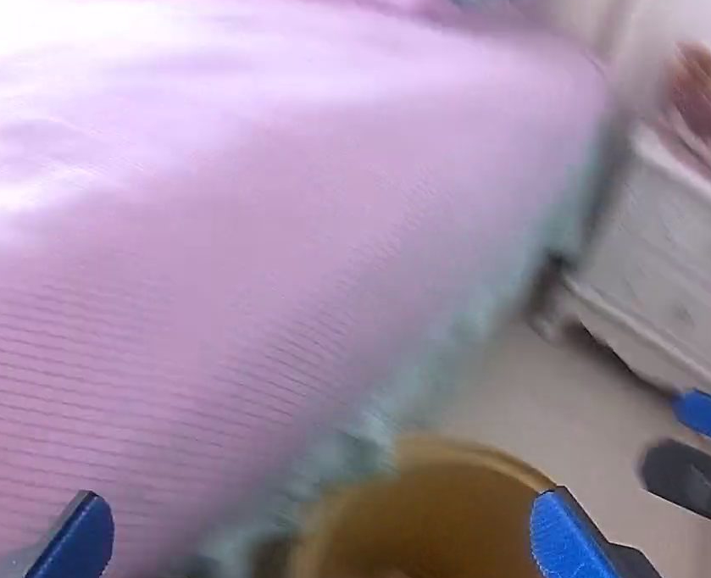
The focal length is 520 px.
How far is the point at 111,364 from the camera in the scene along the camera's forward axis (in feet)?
0.510

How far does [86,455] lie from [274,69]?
0.338 meters

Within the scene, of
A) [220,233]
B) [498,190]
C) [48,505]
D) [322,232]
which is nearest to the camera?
[48,505]

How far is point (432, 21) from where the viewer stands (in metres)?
0.710

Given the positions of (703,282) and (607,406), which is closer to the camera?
(703,282)

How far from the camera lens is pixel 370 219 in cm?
27.1

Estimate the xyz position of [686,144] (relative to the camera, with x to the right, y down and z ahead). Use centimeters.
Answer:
(65.9, -30.6, 86.3)

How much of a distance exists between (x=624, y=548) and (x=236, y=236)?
0.187 meters

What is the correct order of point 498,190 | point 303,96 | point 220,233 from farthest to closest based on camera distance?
point 498,190 → point 303,96 → point 220,233

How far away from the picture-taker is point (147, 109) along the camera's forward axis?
11.15 inches

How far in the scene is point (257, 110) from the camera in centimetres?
31.0

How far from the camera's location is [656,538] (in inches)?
28.06

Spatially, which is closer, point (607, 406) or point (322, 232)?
point (322, 232)

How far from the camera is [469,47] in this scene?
24.39 inches

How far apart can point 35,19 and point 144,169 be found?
447mm

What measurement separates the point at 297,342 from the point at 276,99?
197mm

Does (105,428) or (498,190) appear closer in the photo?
(105,428)

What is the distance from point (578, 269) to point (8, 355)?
0.991 metres

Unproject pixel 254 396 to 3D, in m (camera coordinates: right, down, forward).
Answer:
(-0.037, 0.039, 0.184)

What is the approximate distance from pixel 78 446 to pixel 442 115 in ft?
1.181

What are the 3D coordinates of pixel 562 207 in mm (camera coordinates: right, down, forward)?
(366, -151, 868)

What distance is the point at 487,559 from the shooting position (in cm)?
50.2

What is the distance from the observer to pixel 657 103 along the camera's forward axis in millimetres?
952
